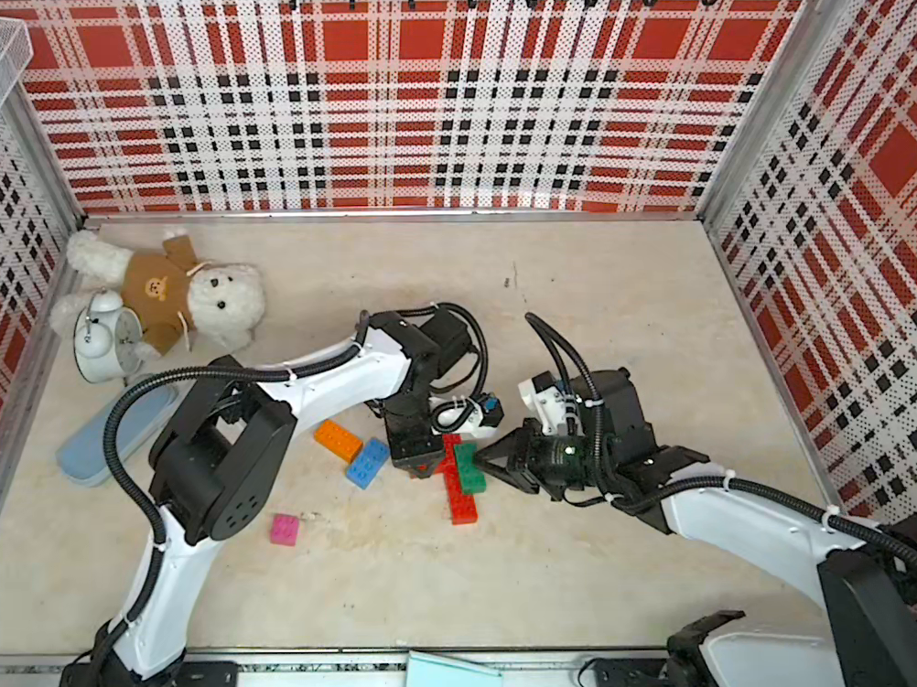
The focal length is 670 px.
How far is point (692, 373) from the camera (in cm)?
102.0
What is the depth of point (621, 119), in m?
1.131
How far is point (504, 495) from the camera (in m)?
0.900
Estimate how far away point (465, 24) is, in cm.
99.3
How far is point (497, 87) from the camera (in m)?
1.085
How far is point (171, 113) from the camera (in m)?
1.112
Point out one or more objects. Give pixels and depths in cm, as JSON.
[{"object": "pink small lego brick", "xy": [285, 530], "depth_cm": 85.8}, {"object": "white teddy bear brown shirt", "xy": [179, 298], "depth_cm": 102.1}, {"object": "white alarm clock", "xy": [108, 343], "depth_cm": 93.1}]
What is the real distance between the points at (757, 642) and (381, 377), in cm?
39.9
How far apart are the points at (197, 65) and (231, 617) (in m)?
0.784
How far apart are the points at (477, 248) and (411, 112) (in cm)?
26.6
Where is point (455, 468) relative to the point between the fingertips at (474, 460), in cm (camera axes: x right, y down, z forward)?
-2.0, 2.1, 3.7
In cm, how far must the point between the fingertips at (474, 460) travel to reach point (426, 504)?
9.7
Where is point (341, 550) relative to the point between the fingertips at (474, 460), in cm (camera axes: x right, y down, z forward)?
-16.9, 11.6, 0.3
